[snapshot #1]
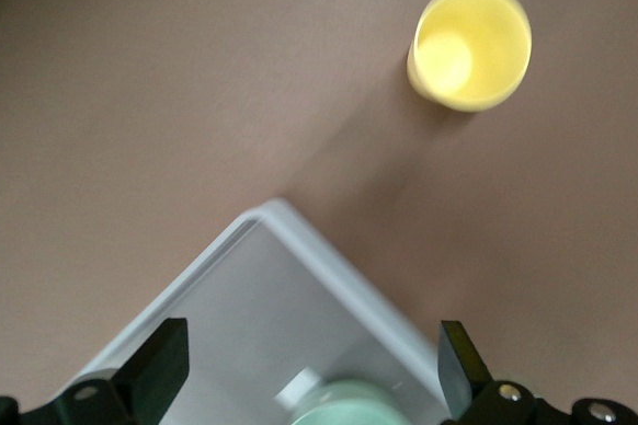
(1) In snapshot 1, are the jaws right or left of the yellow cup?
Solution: left
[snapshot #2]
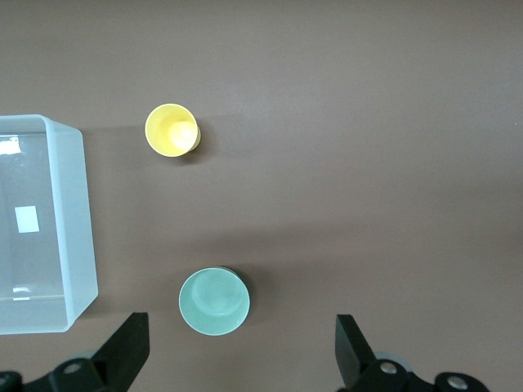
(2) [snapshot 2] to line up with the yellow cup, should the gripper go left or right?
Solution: left
